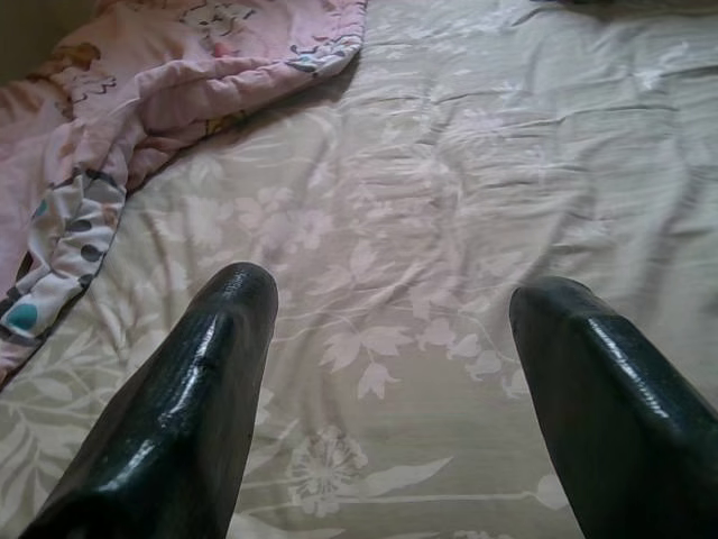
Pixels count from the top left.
how far away is the point at (337, 94) from the camera in this shot
[mm] No need to be exact.
Answer:
703 mm.
How far from the camera would you say the point at (131, 111) is? [mm] No need to be exact.
Answer:
546 mm.
what depth is the point at (463, 330) at
[mm] No need to be exact.
Answer:
383 mm.
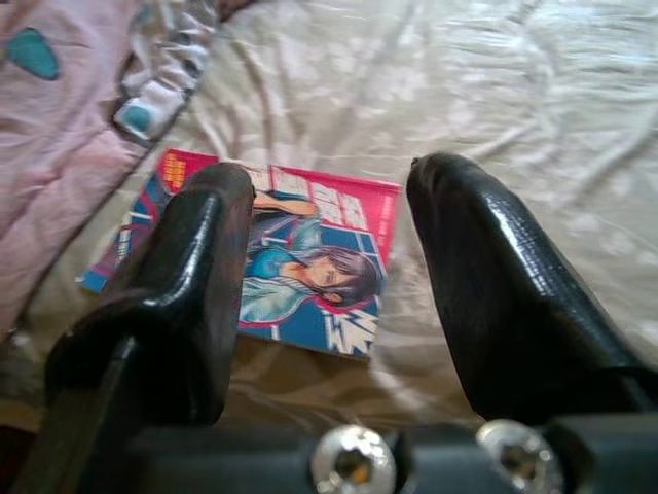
how far away is the point at (348, 198) from the camera in this shot
[mm] No need to be exact.
Answer:
345 mm.
How far from the camera would you say the point at (292, 399) is? [mm] No need to be exact.
Answer:
292 mm.
what depth is the point at (315, 161) at
[mm] No need to be exact.
Answer:
384 mm.
